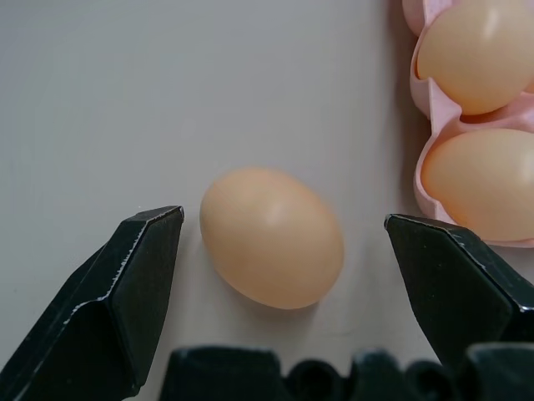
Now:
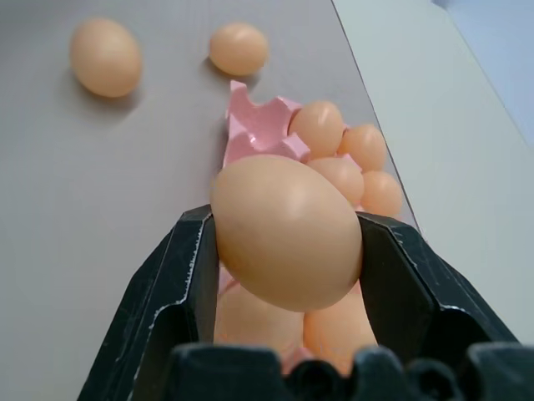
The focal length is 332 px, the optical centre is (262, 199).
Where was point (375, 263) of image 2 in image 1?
on the gripper
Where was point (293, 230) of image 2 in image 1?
moved
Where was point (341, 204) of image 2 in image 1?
moved
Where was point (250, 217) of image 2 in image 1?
moved
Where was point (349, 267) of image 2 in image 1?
moved
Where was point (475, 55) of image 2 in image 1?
out of view
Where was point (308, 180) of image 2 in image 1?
moved
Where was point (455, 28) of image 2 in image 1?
out of view
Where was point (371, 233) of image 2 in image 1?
on the gripper
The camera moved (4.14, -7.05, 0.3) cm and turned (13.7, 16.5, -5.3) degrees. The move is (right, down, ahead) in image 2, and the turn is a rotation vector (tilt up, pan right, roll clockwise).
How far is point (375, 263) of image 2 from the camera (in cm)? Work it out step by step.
Match in image 1: it moves with the camera, so can't triangulate
Estimated depth ≈ 8.2 cm
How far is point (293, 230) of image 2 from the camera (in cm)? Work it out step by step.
Match in image 1: it moved, so can't triangulate
Estimated depth ≈ 8.3 cm
